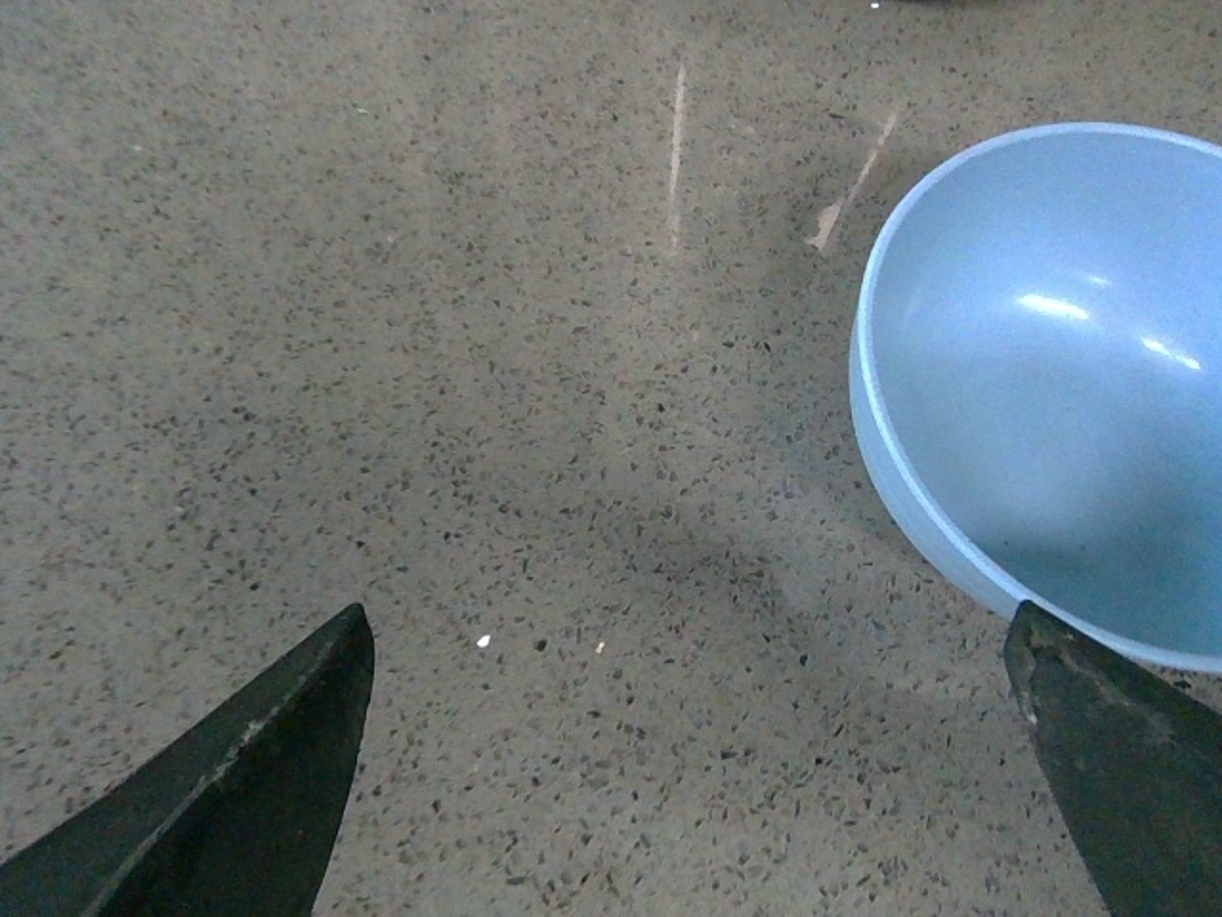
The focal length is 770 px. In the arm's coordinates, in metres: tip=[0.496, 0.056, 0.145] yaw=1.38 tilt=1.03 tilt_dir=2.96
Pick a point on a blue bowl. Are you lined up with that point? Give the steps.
Blue bowl: pixel (1037, 362)
Going straight down, the gripper lands at: (637, 745)
Gap right in the image ≈ 0.119 m
Gap up in the image ≈ 0.110 m
Image right, in the arm's axes = (cos(yaw), sin(yaw)) = (cos(1.38), sin(1.38)) = (0.190, 0.982)
Image up, in the arm's axes = (-sin(yaw), cos(yaw)) = (-0.982, 0.190)
Move = gap right · image right + gap up · image up = 0.119 · (0.190, 0.982) + 0.110 · (-0.982, 0.190) = (-0.085, 0.138) m
Goal = tip + move = (0.496, 0.056) + (-0.085, 0.138) = (0.411, 0.194) m
Distance to move = √((-0.085)² + 0.138²) = 0.162 m
Lined up (within 0.02 m)? 0.162 ≥ 0.02, so no
